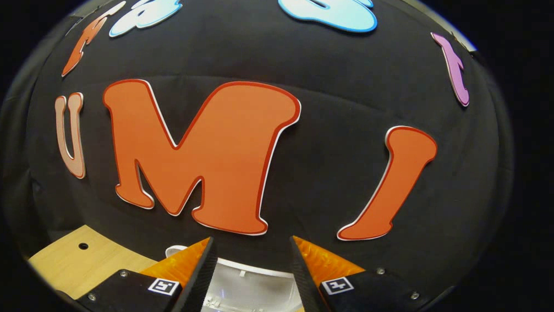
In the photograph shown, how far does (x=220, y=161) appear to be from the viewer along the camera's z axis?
0.245 meters

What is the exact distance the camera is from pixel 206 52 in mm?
196

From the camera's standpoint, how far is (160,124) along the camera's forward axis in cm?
22.0

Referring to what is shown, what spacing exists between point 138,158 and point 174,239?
9.32 inches

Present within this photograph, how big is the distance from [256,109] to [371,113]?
172 millimetres

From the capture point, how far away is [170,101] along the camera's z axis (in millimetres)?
214

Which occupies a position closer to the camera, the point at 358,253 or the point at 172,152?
the point at 172,152

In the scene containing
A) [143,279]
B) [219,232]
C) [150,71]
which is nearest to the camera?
[143,279]

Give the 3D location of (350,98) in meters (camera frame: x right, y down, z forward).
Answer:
(0.107, -0.093, 0.228)

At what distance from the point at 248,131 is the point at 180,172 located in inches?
5.22

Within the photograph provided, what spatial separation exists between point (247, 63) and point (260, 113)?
8.2 centimetres

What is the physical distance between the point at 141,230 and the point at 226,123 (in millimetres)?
396

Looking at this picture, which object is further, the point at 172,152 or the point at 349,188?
the point at 349,188

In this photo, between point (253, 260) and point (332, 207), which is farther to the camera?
point (253, 260)

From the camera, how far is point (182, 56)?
19.5 centimetres

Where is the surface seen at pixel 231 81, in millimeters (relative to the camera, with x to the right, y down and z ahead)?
(-56, -114, 212)

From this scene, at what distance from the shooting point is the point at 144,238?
33.6 centimetres

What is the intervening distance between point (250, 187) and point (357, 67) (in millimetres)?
265

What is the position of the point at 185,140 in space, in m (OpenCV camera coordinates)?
(-0.131, -0.027, 0.231)

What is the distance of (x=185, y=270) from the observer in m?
0.076

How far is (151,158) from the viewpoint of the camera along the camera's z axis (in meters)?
0.238

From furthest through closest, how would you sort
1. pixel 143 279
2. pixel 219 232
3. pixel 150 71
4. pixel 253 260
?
1. pixel 253 260
2. pixel 219 232
3. pixel 150 71
4. pixel 143 279

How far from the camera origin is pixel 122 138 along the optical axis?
223 mm
